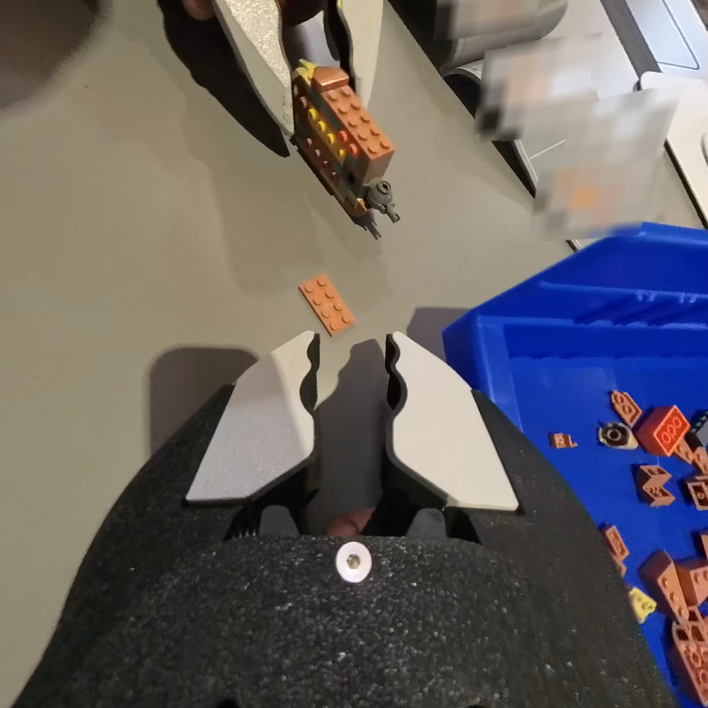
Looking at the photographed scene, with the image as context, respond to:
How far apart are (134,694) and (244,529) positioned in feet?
0.09

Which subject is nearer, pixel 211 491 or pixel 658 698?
pixel 658 698

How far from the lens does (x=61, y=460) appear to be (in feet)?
0.39

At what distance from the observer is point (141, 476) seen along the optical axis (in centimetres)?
6.7

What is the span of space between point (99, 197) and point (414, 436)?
184mm

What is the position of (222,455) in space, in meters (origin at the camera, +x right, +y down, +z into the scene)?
(-0.032, 0.024, 0.072)

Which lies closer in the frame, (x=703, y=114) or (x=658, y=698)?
(x=658, y=698)

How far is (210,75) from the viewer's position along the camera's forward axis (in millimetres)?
178

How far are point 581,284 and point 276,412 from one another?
0.368 ft

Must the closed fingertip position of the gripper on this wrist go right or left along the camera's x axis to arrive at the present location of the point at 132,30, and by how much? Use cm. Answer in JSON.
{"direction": "left", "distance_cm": 12.7}

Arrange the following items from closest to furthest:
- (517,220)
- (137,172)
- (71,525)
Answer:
(71,525) → (137,172) → (517,220)

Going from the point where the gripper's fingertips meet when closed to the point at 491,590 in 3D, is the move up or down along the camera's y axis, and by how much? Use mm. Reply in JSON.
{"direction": "down", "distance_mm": 46}

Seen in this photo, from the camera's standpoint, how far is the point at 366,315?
168 mm

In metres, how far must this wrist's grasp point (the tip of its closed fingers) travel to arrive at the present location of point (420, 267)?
0.07

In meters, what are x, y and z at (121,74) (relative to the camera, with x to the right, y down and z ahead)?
(-0.128, -0.154, 0.163)

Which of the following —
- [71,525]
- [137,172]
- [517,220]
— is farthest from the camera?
[517,220]

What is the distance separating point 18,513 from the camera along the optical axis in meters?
0.11

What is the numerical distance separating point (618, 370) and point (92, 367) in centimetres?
30.4

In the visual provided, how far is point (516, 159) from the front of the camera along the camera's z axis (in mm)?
232

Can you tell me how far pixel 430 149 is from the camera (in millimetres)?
211

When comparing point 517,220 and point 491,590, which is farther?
point 517,220

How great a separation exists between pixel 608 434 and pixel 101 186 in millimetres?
313

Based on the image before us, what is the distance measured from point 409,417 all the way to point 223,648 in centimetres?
5.9

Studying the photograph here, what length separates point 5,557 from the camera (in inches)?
4.25

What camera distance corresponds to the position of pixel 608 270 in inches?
3.80

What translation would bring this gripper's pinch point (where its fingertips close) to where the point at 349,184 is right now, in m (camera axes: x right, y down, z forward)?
(-0.002, -0.084, 0.018)

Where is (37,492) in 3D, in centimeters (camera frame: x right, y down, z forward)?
(-12.2, 5.3, 11.5)
